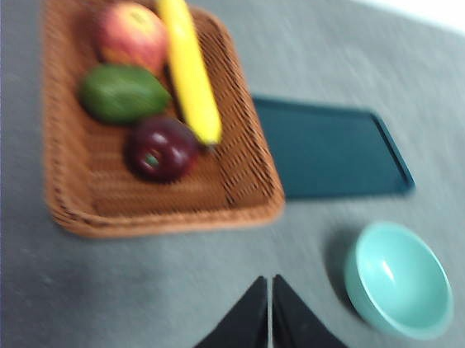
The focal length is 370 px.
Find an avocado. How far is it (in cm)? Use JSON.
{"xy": [125, 92], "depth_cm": 34.4}
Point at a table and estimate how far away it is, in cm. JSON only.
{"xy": [125, 279], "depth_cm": 31.7}
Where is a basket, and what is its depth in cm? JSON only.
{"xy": [83, 197], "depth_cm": 31.1}
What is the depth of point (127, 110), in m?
0.35
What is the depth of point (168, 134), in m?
0.33
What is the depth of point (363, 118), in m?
0.60
